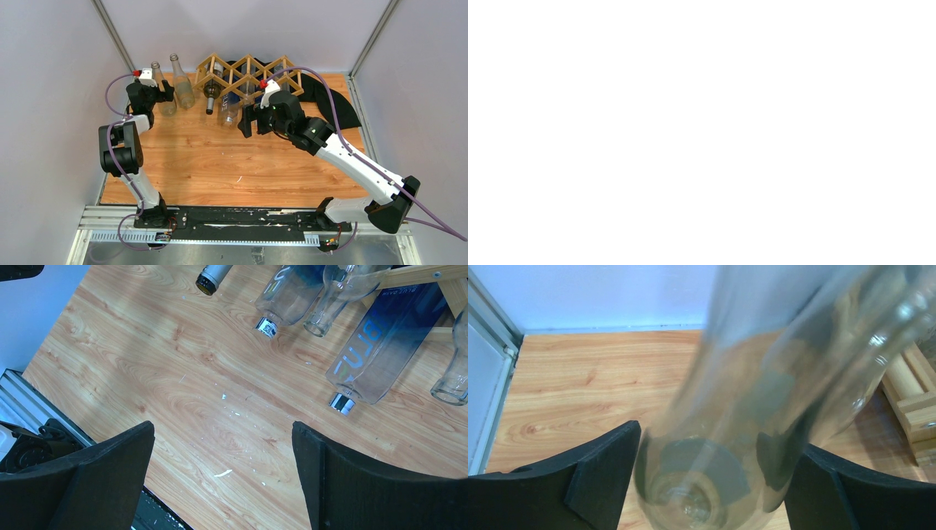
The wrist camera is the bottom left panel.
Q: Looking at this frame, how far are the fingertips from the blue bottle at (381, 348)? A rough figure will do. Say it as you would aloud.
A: Twenty-six centimetres.
